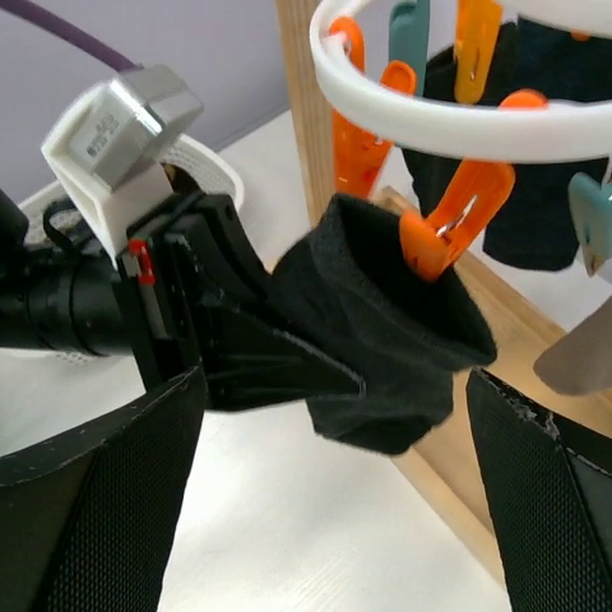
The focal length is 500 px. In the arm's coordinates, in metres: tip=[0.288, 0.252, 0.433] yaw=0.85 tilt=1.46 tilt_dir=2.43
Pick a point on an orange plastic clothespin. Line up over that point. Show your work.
Orange plastic clothespin: pixel (476, 24)
Spot straight below the gripper: (351, 561)
Error right in the picture ≈ 0.057 m
Error up in the picture ≈ 0.140 m
Picture right, in the arm's axes = (cos(yaw), sin(yaw)) = (cos(0.85), sin(0.85)) = (0.660, 0.751)
Picture up, in the arm's axes = (-sin(yaw), cos(yaw)) = (-0.751, 0.660)
Move = error right * picture right + error up * picture up = 0.057 * (0.660, 0.751) + 0.140 * (-0.751, 0.660) = (-0.068, 0.135) m
New position = tip + move = (0.288, 0.252) + (-0.068, 0.135) = (0.220, 0.387) m
Length of the move = sqrt((-0.068)^2 + 0.135^2) = 0.151 m
Lined up to begin with (within 0.02 m)? 0.151 >= 0.02, so no
